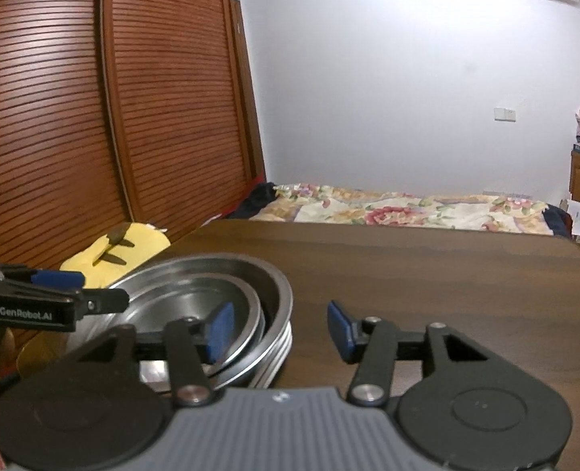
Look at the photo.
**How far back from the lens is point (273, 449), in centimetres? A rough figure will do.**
4 cm

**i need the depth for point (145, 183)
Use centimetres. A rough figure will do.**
89 cm

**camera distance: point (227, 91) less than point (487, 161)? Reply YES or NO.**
YES

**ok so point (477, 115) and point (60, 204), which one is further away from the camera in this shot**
Point (477, 115)

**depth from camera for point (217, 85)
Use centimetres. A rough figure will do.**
114 cm

